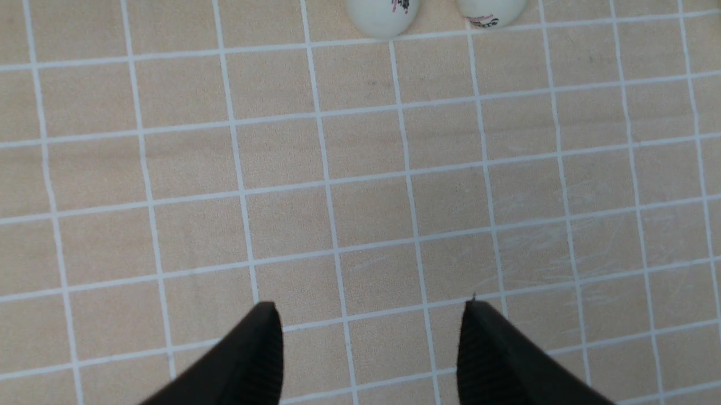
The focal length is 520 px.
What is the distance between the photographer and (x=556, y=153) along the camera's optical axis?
318 millimetres

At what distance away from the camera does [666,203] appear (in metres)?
0.33

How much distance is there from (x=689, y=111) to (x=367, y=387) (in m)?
0.27

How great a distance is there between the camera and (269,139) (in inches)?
11.42

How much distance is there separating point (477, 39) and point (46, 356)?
297 millimetres

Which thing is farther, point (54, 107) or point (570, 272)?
point (570, 272)

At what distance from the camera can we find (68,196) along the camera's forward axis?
27.3cm

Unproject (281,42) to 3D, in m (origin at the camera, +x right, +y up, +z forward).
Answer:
(-0.045, 0.090, 0.293)

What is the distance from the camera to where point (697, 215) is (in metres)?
0.33

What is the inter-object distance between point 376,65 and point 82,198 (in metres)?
0.18

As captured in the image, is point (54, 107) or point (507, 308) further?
point (507, 308)

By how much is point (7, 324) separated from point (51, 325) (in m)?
0.02

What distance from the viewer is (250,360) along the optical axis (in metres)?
0.09

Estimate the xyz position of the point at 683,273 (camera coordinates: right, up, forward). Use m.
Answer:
(0.206, -0.046, 0.329)

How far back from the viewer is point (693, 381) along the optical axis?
0.33 m

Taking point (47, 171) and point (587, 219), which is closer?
point (47, 171)

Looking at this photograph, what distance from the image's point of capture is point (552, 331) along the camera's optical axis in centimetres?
31.4

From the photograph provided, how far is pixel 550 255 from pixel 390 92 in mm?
138

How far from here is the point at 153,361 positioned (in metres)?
0.28

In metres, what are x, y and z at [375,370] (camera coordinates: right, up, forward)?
(0.009, -0.097, 0.297)

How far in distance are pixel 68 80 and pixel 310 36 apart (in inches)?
5.16
